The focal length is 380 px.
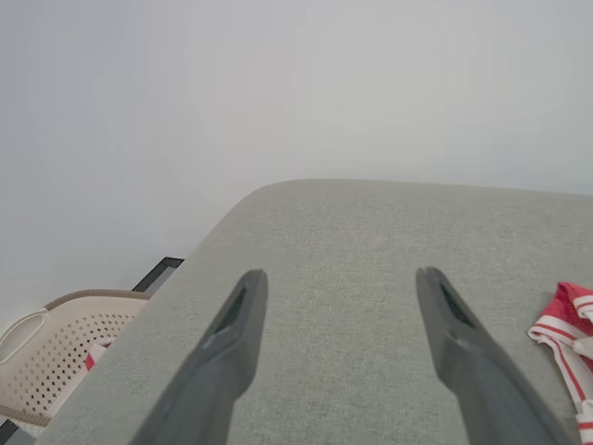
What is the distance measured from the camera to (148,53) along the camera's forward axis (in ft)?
1.946

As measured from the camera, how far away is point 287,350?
267 mm

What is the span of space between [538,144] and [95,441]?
59.0cm

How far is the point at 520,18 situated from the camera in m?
0.427

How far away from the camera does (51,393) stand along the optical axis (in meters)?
0.590

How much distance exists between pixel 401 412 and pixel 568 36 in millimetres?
489

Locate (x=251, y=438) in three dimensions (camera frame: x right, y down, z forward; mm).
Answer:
(-26, 126, 219)

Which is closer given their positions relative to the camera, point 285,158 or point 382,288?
point 382,288

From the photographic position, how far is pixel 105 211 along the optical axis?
78.4 cm

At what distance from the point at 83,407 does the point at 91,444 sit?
0.104ft

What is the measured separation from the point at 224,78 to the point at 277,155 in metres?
0.143

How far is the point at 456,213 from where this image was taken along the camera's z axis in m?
0.378

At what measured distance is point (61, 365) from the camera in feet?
2.012

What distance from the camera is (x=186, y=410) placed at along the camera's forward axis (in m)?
0.067

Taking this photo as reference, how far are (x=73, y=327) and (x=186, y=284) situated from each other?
1.336ft

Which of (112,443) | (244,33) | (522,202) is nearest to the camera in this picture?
(112,443)

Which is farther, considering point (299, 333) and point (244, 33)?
point (244, 33)

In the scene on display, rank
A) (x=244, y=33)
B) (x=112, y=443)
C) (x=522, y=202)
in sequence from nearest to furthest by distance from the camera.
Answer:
1. (x=112, y=443)
2. (x=522, y=202)
3. (x=244, y=33)

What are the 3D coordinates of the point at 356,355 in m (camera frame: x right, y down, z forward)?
(0.041, 0.092, 0.254)

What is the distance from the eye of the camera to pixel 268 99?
584 mm

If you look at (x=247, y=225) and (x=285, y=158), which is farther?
(x=285, y=158)

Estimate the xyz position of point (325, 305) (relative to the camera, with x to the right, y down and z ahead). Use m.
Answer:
(0.022, 0.066, 0.297)

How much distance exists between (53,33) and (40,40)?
0.080 ft
